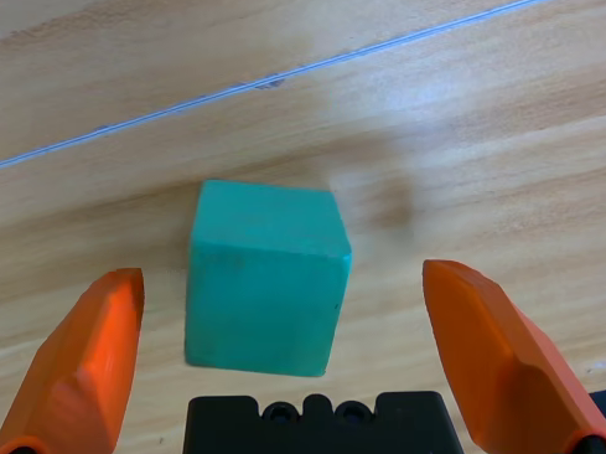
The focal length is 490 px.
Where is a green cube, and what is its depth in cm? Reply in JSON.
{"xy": [270, 251], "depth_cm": 11.8}
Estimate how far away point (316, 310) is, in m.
0.126
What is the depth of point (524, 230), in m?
0.160
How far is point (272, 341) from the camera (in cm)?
13.1
